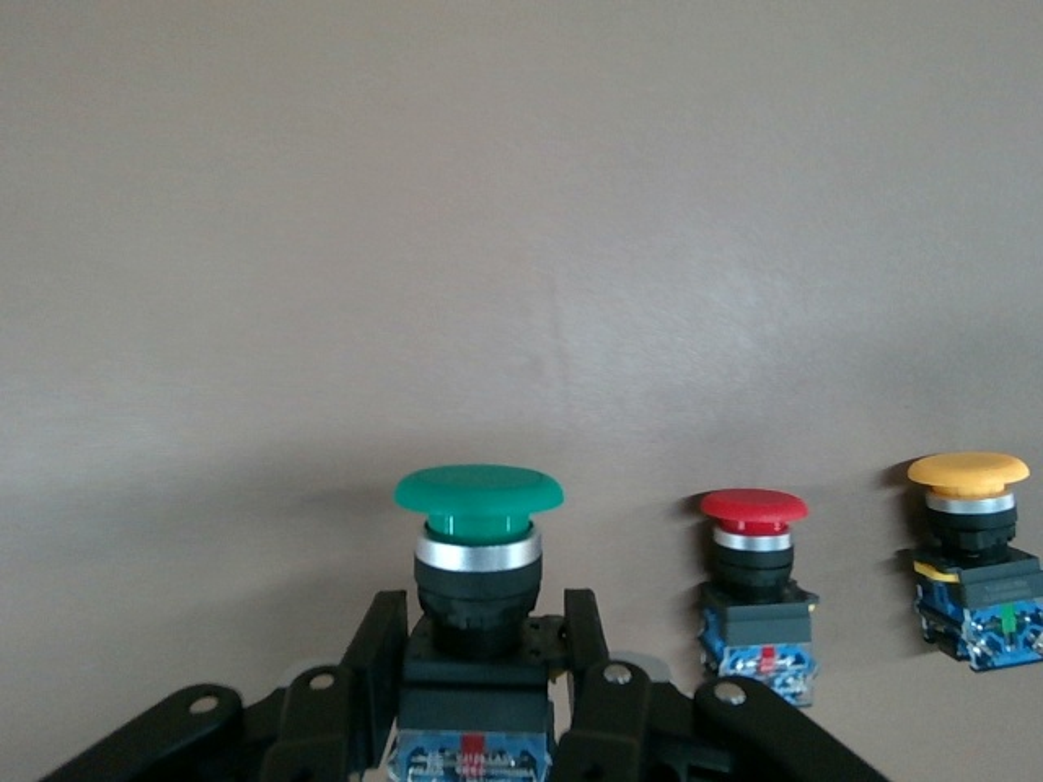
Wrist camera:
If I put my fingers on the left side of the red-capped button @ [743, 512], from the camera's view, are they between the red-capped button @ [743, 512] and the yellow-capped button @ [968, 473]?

no

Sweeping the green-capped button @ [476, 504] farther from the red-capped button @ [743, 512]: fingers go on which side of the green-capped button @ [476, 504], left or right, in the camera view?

right

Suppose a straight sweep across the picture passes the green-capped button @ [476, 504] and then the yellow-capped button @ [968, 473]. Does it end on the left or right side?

right

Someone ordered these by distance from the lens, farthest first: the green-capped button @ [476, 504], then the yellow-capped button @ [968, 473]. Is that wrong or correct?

wrong

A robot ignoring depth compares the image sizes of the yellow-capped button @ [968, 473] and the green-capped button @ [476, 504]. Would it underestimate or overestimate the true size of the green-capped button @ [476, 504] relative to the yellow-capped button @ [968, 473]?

overestimate

